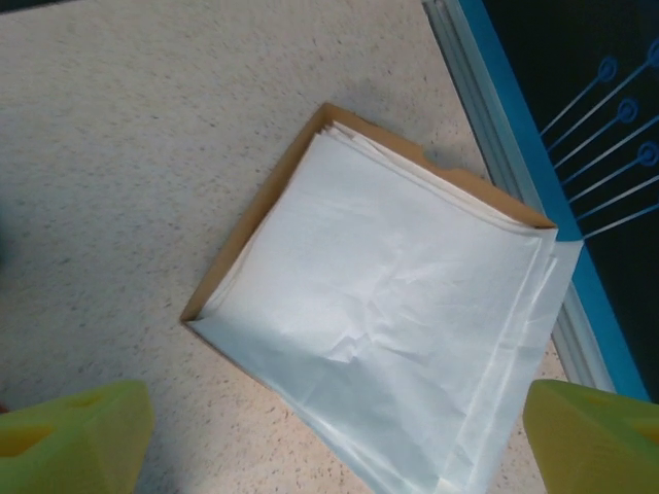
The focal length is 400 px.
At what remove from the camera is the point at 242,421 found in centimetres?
32.6

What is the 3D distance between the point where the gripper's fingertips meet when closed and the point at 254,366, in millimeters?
206

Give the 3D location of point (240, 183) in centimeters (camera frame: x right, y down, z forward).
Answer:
(-8.4, -6.3, 37.6)

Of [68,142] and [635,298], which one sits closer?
[635,298]

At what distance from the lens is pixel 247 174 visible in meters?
0.378

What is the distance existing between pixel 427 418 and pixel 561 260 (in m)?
0.147

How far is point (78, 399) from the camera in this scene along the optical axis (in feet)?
0.266

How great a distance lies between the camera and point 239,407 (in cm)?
32.8

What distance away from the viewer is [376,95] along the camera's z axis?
1.315ft

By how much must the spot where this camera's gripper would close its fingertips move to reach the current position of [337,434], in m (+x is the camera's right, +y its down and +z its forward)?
(0.003, 0.086, 0.171)

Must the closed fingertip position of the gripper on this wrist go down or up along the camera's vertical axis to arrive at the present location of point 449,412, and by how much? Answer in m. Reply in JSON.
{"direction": "down", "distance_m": 0.074}

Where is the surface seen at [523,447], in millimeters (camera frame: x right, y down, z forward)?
(156, 159, 323)

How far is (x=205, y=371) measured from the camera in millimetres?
335

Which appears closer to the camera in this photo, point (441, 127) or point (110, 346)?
point (110, 346)

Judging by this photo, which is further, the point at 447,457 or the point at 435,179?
the point at 435,179

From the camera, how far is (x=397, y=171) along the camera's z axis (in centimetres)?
33.8

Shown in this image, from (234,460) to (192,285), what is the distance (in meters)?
0.148

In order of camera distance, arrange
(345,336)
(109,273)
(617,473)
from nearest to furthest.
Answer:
(617,473)
(345,336)
(109,273)

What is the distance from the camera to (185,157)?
38.2 centimetres

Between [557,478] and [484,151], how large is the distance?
363 millimetres

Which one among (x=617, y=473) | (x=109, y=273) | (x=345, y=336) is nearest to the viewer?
(x=617, y=473)

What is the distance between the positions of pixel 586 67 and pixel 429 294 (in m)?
0.226

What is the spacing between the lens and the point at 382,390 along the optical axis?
0.931 ft

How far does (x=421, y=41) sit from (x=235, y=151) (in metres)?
0.225

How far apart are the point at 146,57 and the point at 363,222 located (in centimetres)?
29.0

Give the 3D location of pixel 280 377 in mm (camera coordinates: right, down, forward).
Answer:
(-36, 90, 286)

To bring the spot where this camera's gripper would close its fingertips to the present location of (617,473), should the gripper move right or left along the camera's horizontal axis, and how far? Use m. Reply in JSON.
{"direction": "right", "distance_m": 0.045}
